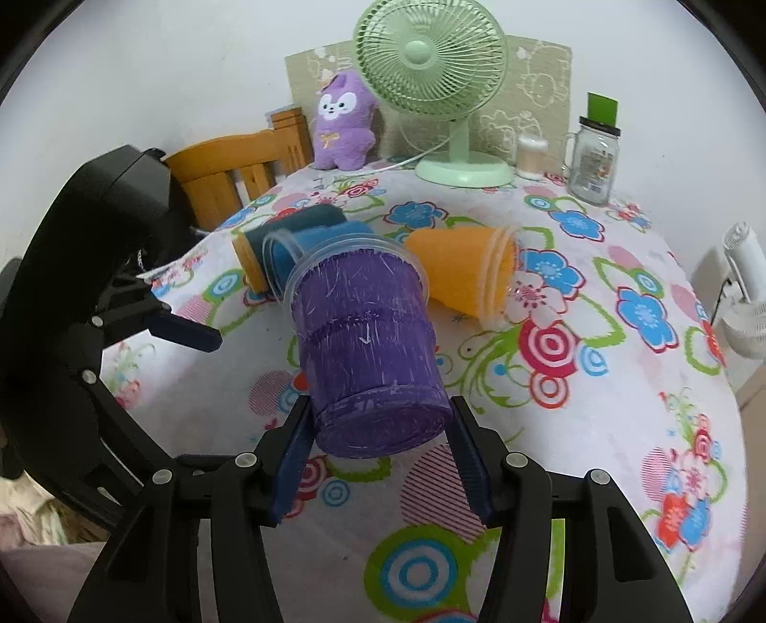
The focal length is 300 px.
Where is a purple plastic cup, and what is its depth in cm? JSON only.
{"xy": [366, 350], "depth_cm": 9.9}
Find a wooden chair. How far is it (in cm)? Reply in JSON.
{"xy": [225, 171], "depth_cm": 69.2}
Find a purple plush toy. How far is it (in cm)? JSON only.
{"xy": [343, 130], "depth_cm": 46.5}
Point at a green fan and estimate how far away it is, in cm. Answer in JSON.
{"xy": [445, 96], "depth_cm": 29.0}
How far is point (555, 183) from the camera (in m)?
0.42
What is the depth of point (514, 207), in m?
0.35
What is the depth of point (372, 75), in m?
0.31
